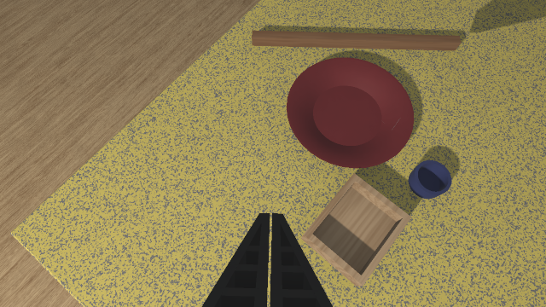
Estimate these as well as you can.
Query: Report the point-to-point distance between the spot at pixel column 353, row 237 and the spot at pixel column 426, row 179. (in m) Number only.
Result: 0.107
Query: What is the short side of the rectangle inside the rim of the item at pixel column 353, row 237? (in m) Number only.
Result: 0.057
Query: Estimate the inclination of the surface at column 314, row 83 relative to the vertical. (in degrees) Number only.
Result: 66
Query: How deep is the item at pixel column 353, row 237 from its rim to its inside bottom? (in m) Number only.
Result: 0.019
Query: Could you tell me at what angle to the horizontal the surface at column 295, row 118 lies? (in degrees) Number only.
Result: 22
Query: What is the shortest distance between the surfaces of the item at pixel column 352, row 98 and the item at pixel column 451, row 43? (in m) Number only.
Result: 0.029
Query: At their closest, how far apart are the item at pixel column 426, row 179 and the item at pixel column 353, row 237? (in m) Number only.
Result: 0.034
